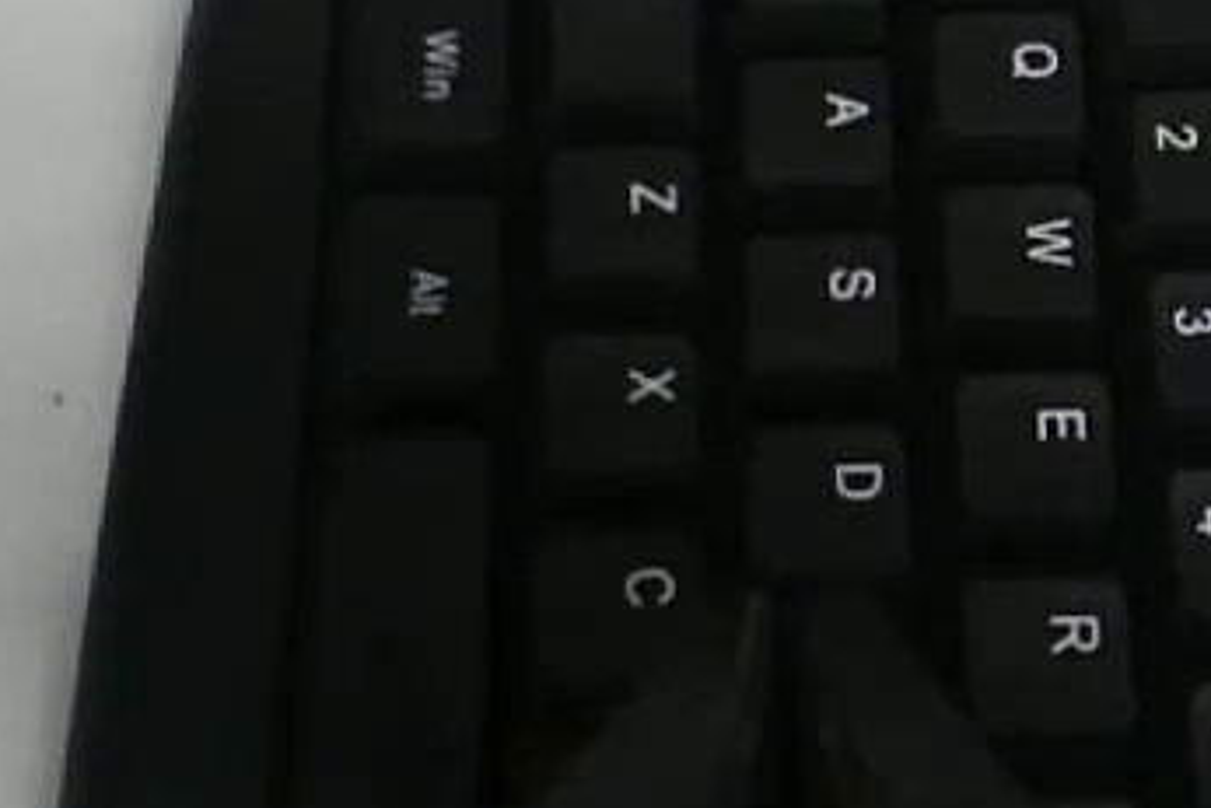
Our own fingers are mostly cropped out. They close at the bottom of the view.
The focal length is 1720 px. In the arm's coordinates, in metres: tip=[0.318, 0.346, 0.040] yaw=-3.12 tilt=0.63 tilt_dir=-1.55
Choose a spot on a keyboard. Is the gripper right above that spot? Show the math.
Keyboard: pixel (999, 183)
Going straight down, the gripper lands at: (771, 799)
Error right in the image ≈ 0.022 m
Error up in the image ≈ 0.059 m
Image right, in the arm's axes = (cos(yaw), sin(yaw)) = (cos(-3.12), sin(-3.12)) = (-1.000, -0.022)
Image up, in the arm's axes = (-sin(yaw), cos(yaw)) = (0.022, -1.000)
Move = error right * image right + error up * image up = 0.022 * (-1.000, -0.022) + 0.059 * (0.022, -1.000) = (-0.021, -0.059) m
New position = tip + move = (0.318, 0.346) + (-0.021, -0.059) = (0.297, 0.287) m
Length of the move = sqrt((-0.021)^2 + (-0.059)^2) = 0.063 m
Lined up (within 0.02 m)? 0.063 >= 0.02, so no
